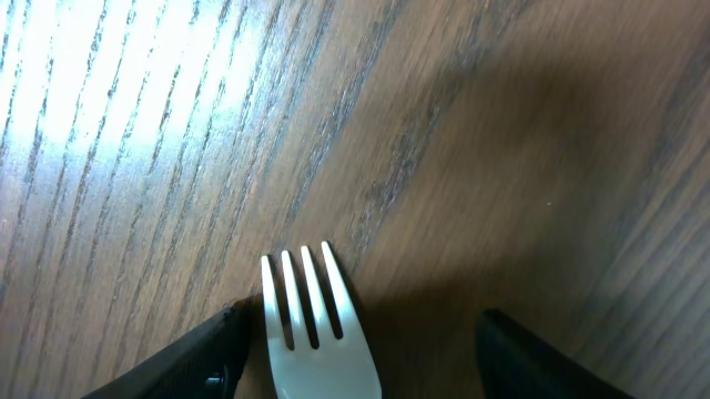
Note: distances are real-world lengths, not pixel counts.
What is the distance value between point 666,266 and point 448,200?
0.068 meters

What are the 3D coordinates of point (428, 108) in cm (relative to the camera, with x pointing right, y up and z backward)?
(1.7, 2.2, -8.5)

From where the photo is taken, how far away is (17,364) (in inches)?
3.77

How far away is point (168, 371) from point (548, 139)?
0.096 meters

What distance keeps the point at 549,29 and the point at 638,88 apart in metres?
0.028

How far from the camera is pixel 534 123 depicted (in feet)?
0.287

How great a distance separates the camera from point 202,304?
95 millimetres

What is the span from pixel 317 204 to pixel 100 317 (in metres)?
0.065

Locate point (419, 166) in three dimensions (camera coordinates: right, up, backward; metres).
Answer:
(0.015, 0.008, -0.089)

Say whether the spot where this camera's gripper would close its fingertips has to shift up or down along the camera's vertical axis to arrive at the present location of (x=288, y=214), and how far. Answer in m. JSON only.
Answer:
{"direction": "up", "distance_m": 0.030}

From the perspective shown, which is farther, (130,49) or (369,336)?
(369,336)

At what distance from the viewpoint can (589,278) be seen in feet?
0.329

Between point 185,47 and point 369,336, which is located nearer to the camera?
point 185,47

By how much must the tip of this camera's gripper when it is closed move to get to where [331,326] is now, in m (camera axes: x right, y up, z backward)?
(-0.006, 0.000, -0.002)

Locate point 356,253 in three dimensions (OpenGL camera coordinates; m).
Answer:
(0.000, -0.014, -0.093)

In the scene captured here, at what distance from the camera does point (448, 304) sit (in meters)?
0.099

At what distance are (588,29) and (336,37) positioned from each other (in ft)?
0.191

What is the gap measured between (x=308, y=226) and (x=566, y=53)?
0.074 metres

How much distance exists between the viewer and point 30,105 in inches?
3.11

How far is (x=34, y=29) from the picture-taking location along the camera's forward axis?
0.247 ft

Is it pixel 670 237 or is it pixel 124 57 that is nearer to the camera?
pixel 124 57

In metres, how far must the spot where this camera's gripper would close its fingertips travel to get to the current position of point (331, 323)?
0.007

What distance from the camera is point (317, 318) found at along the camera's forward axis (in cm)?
9.6

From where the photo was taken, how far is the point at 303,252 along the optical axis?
92mm

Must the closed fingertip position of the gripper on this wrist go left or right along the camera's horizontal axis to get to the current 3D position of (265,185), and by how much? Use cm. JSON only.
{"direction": "left", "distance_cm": 2.1}
